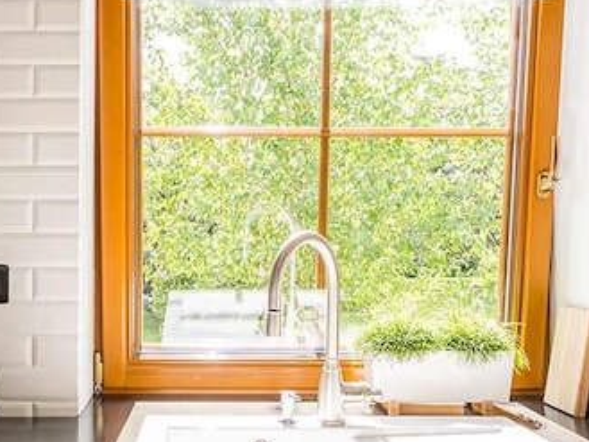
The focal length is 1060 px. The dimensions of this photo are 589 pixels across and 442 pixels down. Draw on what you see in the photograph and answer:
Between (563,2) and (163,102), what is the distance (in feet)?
3.23

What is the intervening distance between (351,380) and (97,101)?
91cm

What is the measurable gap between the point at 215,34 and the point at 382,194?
560mm

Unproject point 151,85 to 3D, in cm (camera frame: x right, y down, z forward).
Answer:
(-35, -33, 255)

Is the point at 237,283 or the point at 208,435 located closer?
the point at 208,435

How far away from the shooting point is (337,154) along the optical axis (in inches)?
102

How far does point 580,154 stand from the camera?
2475 millimetres

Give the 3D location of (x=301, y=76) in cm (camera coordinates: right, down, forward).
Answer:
(2, -35, 256)

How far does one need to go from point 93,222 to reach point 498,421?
3.37ft

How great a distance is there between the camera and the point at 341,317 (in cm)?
260

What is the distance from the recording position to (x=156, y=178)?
2.56 meters

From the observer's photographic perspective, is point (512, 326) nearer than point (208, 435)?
No

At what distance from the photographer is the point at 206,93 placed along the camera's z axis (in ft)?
8.37

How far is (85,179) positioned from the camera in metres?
2.41

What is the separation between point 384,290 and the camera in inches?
102

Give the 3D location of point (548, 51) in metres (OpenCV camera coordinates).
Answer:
(0.60, -0.41, 2.56)

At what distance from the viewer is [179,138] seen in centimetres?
255

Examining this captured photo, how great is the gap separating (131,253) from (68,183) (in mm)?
333

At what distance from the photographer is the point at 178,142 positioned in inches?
101

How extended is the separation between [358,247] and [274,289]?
525mm
